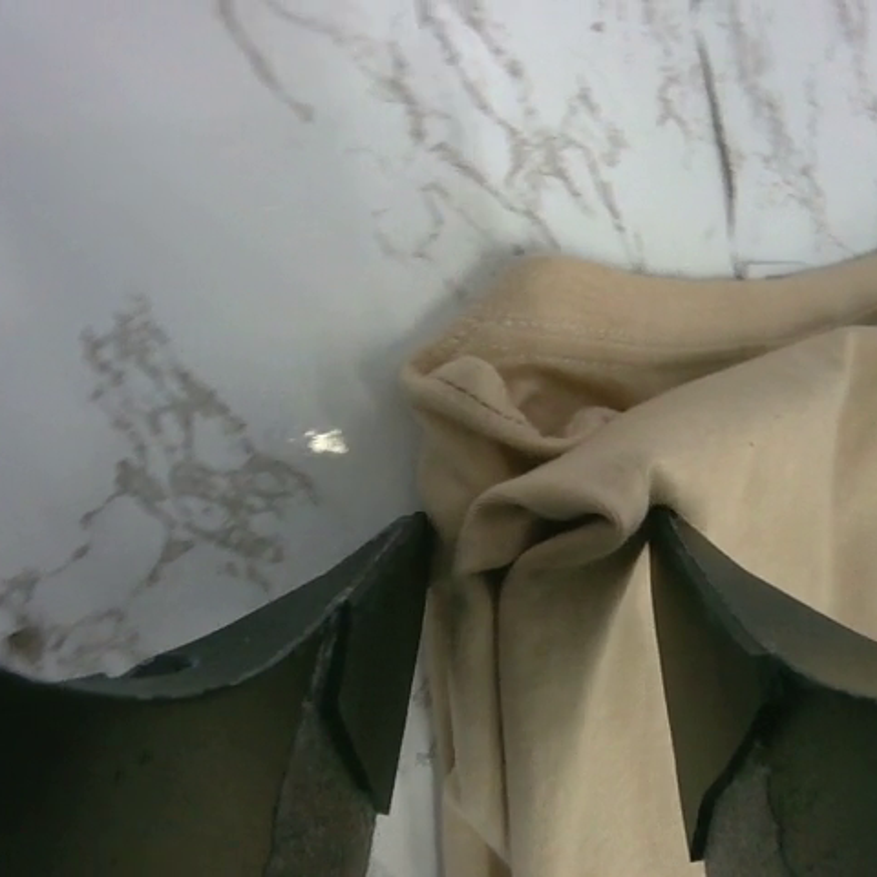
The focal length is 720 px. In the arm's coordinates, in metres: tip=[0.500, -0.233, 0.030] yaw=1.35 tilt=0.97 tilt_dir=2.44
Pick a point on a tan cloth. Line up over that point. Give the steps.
Tan cloth: at (857, 437)
Spot straight below the gripper: (533, 531)
Error right in the image ~ 0.107 m
Error up in the image ~ 0.016 m
Image right, in the arm's axes = (cos(yaw), sin(yaw)) = (cos(1.35), sin(1.35)) = (0.219, 0.976)
Image up, in the arm's axes = (-sin(yaw), cos(yaw)) = (-0.976, 0.219)
Move = error right * image right + error up * image up = 0.107 * (0.219, 0.976) + 0.016 * (-0.976, 0.219) = (0.008, 0.108) m
New position = tip + move = (0.500, -0.233) + (0.008, 0.108) = (0.508, -0.125) m
Length of the move = sqrt(0.008**2 + 0.108**2) = 0.108 m
Lined up already (within 0.02 m)? 0.108 >= 0.02, so no
